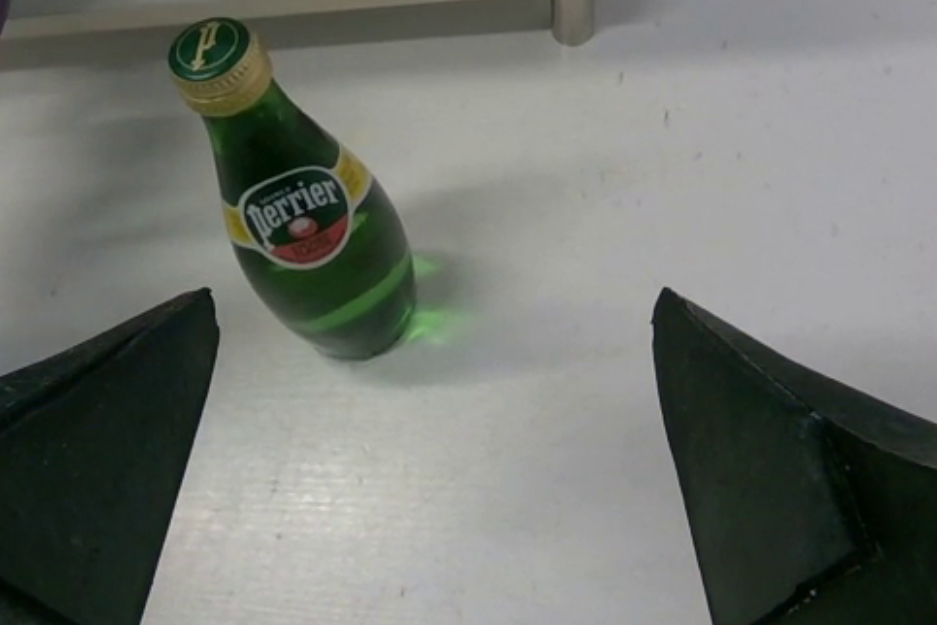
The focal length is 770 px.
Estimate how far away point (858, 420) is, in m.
0.086
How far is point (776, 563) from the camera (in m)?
0.091
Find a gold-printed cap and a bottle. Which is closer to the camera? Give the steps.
Gold-printed cap: pixel (220, 63), depth ≈ 21.8 cm
Bottle: pixel (315, 231), depth ≈ 27.1 cm
Comparison: 21.8 < 27.1
Closer: gold-printed cap
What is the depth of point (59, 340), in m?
0.392
